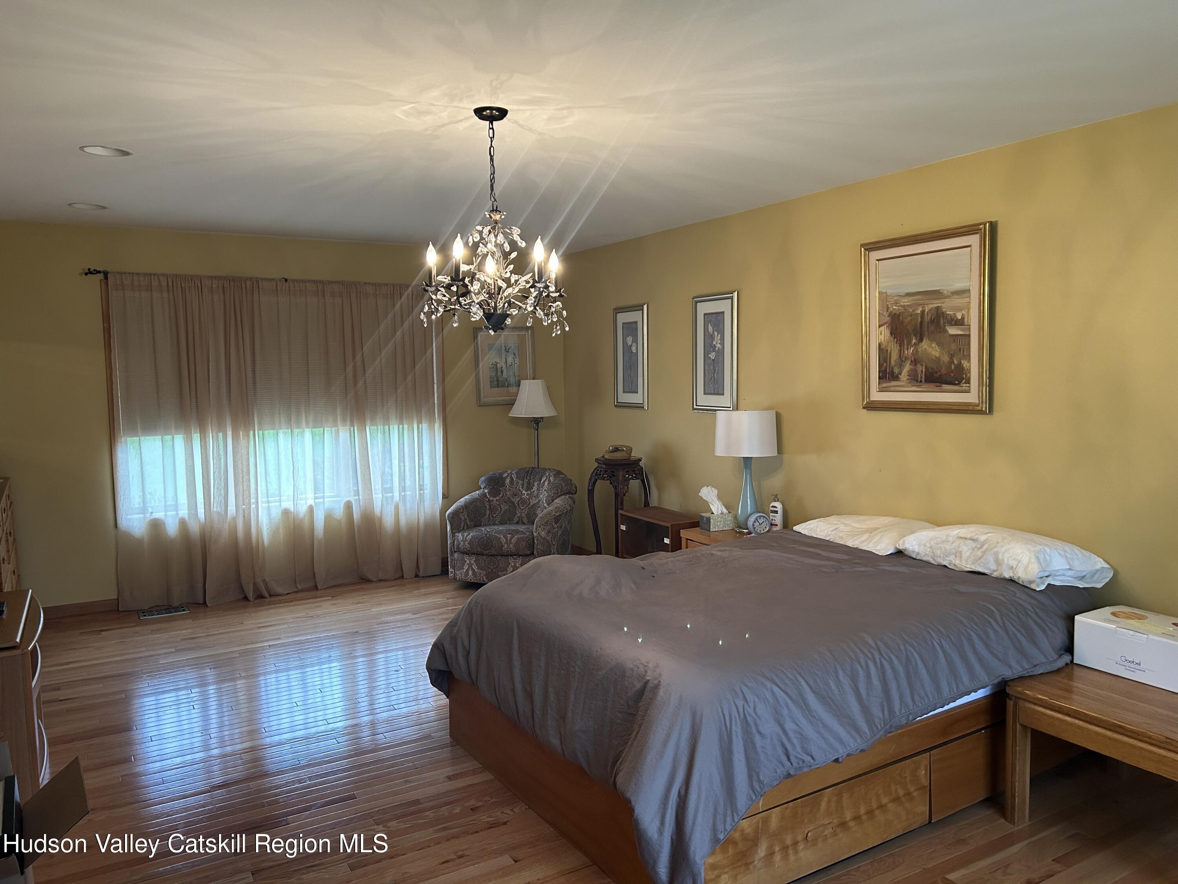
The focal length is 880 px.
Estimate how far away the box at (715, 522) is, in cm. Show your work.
Opposite edges: (699, 523), (735, 520)
Physical size: about 21.4 cm
Size in pixels = sqrt((735 - 699)^2 + (523 - 520)^2) = 36 px
Depth = focal length * physical size / size in pixels = 880 * 21.4 / 36 = 523.1 cm
